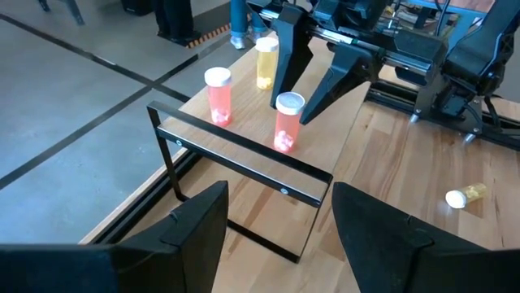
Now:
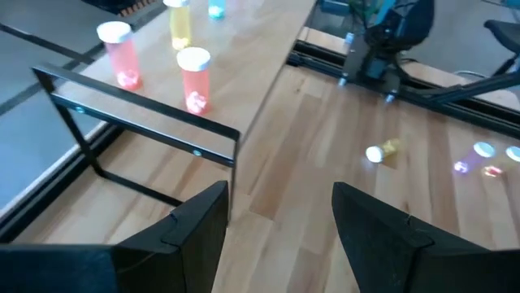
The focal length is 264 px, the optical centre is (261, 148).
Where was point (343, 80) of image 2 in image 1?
[415, 116]
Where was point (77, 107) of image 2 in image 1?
[177, 141]
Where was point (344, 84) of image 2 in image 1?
[416, 120]
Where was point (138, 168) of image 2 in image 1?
hidden
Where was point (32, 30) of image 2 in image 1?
[117, 60]
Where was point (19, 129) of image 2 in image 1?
[99, 145]
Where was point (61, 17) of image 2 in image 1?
[140, 49]
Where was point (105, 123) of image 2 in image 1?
[186, 150]
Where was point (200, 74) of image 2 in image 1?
[292, 117]
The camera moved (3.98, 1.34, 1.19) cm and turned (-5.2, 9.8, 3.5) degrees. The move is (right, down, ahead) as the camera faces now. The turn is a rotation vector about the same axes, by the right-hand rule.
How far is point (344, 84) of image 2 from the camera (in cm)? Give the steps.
In image 1: (416, 120)
Lens distortion: small
Without the rotation = (416, 120) rotated by (5.2, -9.8, -3.5) degrees = (360, 91)
Shift in x = 360 - 344 = 16 px
Pixels from centre = 360 - 261 = 99 px
Depth = (focal length * move right - pixels from centre * move ahead) / shift = (264 * 3.98 - 99 * 1.19) / 16 = (1050.72 - 117.81) / 16 = 932.91 / 16 = 58.3 cm
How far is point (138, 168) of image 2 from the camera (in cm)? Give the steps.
In image 1: hidden, so can't triangulate
Estimated depth ~ 38.6 cm
